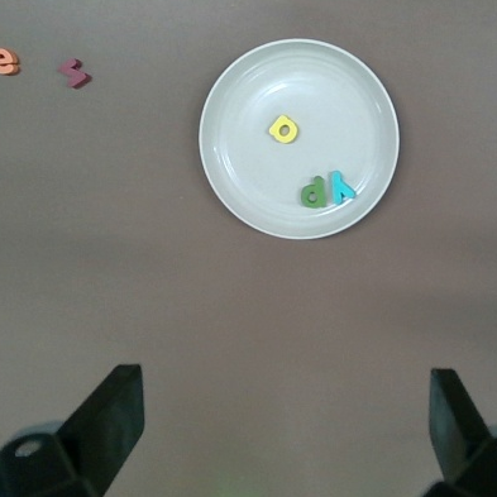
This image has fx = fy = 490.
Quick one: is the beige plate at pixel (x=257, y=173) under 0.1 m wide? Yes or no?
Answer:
no
